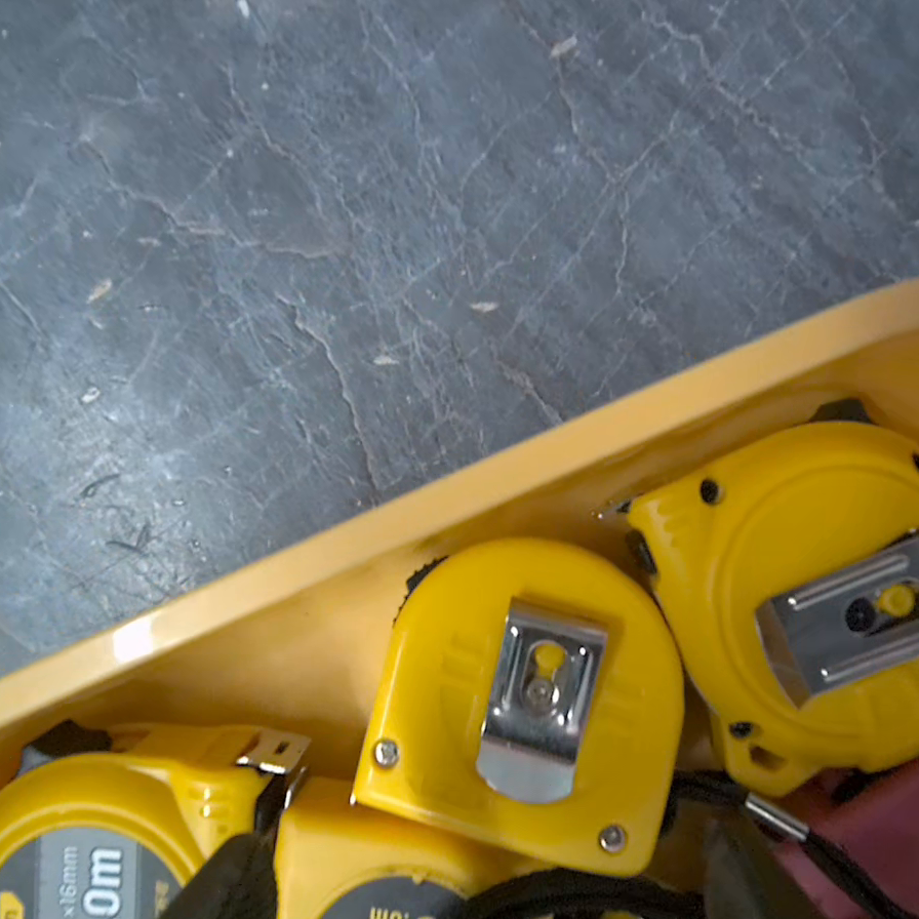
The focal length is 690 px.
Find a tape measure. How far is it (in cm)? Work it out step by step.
Position in the image: (815, 551)
Opposite edges: (771, 436), (902, 761)
Size in the image = sqrt((902 - 771)^2 + (761 - 436)^2) = 350 px
Real size: about 6.3 cm
Distance = focal length * real size / size in the image = 690 * 6.3 / 350 = 12.4 cm
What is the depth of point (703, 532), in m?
0.126
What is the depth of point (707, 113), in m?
0.149
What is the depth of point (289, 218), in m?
0.153
